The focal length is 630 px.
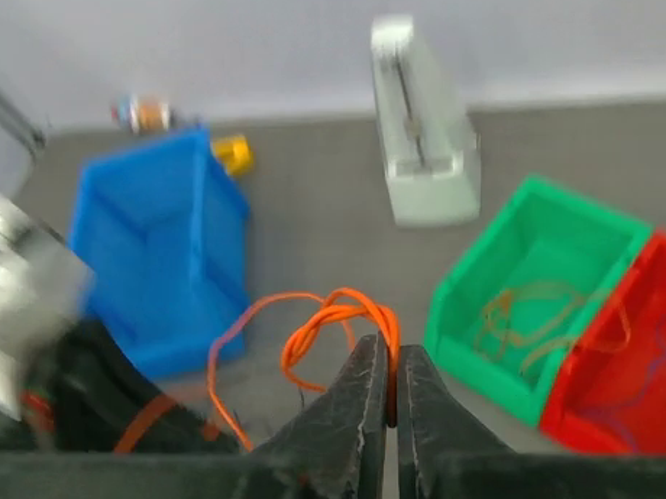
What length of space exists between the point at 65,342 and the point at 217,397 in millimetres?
332

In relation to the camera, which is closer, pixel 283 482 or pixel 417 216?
pixel 283 482

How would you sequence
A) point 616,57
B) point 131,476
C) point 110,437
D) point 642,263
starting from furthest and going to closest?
point 616,57
point 642,263
point 110,437
point 131,476

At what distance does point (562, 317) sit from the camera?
542 millimetres

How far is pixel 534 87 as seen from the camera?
0.705m

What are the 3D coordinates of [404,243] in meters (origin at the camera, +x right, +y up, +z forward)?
(0.077, 0.006, 0.655)

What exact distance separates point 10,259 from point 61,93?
0.746 metres

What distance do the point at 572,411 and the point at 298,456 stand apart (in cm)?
46.8

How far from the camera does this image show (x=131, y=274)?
0.734m

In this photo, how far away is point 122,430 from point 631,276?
1.215 ft

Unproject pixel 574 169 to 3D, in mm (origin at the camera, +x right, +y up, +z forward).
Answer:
(251, 83, 631)

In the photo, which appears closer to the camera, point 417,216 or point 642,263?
point 642,263

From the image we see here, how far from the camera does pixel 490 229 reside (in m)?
0.533

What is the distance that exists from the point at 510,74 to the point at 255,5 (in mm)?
298

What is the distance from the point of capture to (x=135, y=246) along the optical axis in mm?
762

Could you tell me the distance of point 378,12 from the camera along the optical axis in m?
0.692

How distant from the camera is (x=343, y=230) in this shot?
2.277ft

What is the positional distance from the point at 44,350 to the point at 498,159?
50.7 centimetres

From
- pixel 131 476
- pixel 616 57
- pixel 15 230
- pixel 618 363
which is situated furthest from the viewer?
pixel 616 57

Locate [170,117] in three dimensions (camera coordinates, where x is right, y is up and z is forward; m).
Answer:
(-0.224, 0.183, 0.916)

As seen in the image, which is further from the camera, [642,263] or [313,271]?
[313,271]

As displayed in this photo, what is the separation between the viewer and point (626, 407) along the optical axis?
481 mm

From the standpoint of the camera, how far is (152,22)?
2.600ft
